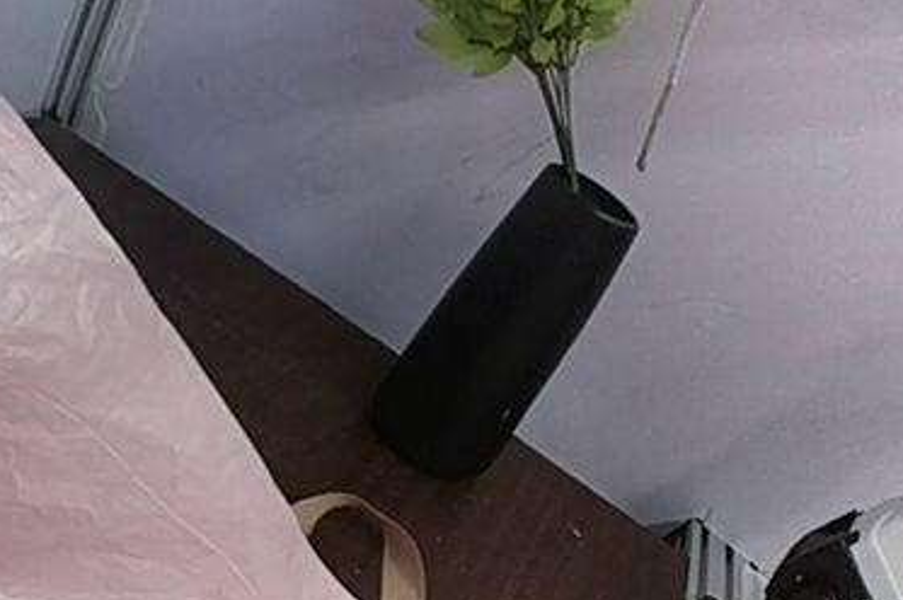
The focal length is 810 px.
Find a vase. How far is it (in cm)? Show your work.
Location: (449, 405)
Opposite edges: (450, 286), (559, 362)
Span in pixels = sqrt((559 - 450)^2 + (362 - 286)^2) = 133 px
Physical span ≈ 8.5 cm
Distance from the camera = focal length * physical span / span in pixels = 810 * 8.5 / 133 = 51.8 cm
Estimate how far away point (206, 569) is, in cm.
34.7
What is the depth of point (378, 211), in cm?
68.7
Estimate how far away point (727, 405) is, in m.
0.622
